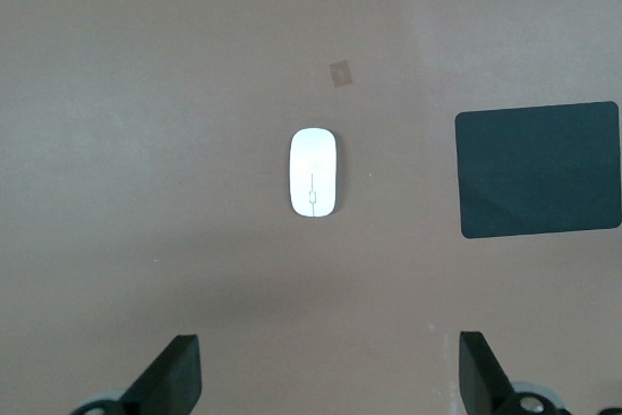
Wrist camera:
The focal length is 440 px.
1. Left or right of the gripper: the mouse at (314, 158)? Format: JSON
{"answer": "left"}
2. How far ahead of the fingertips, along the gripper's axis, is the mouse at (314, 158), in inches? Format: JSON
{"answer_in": 15.5}
